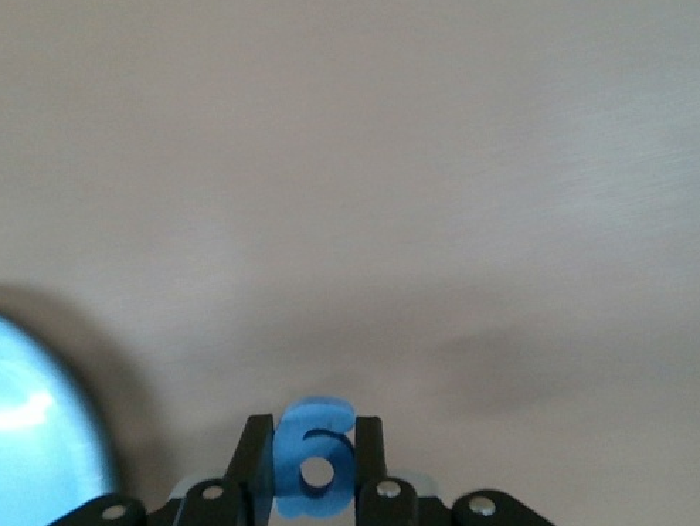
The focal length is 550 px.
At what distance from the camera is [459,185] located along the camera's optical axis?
220 millimetres

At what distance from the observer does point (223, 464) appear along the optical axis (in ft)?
0.785

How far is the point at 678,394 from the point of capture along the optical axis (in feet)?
0.671

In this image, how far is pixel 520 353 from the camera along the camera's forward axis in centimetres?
21.6

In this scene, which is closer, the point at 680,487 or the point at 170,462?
the point at 680,487

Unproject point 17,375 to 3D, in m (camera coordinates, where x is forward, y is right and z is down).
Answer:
(0.252, -0.153, 0.052)

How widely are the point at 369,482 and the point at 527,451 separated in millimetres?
117

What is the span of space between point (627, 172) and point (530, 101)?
4.6 cm

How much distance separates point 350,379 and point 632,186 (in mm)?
134

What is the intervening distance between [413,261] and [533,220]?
0.050 meters

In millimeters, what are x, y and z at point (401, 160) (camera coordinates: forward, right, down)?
(224, 21, -42)

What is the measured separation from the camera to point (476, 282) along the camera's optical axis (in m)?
0.219

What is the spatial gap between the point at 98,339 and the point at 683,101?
264 millimetres

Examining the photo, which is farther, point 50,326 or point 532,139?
point 50,326

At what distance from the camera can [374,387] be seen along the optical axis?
22.7 centimetres

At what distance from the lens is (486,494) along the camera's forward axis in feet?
0.368

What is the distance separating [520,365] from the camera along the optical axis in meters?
0.216

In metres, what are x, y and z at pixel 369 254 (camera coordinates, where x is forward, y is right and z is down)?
(0.227, 0.008, -0.004)

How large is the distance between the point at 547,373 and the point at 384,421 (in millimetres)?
67

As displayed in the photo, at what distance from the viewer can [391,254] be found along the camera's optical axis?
0.738 ft

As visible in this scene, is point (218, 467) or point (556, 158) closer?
point (556, 158)
